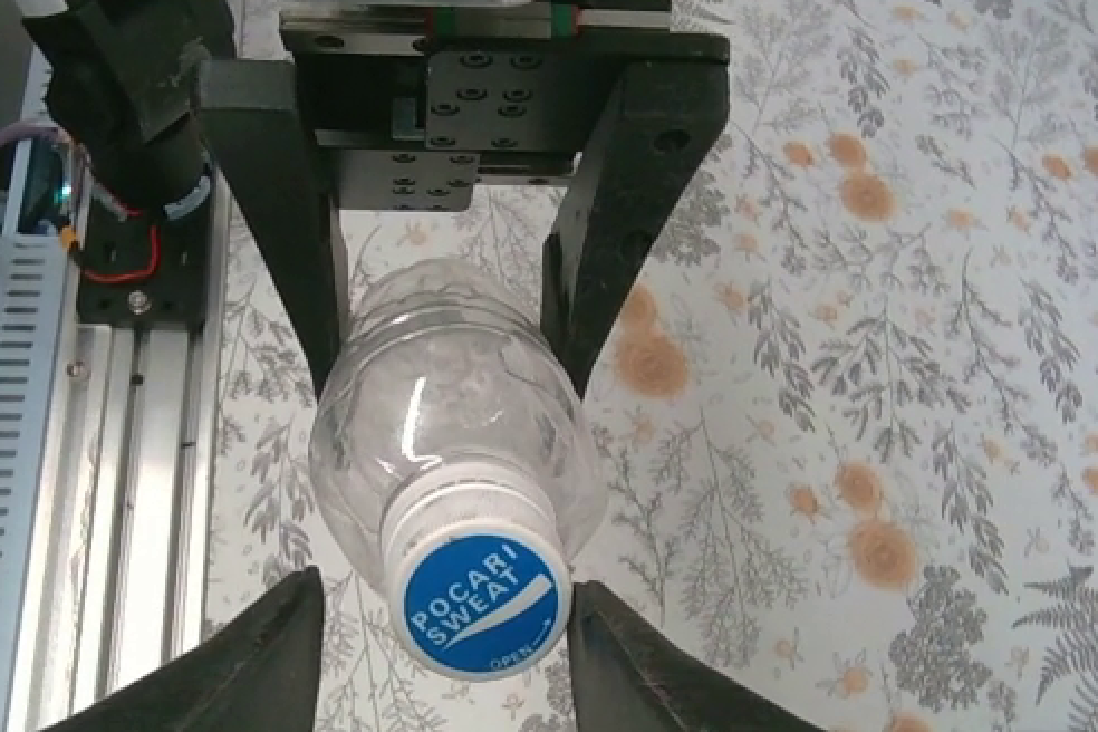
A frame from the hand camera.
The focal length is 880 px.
the white bottle cap near (x=474, y=556) - width	0.028 metres
the white bottle cap near (x=474, y=556) camera depth	0.135 metres
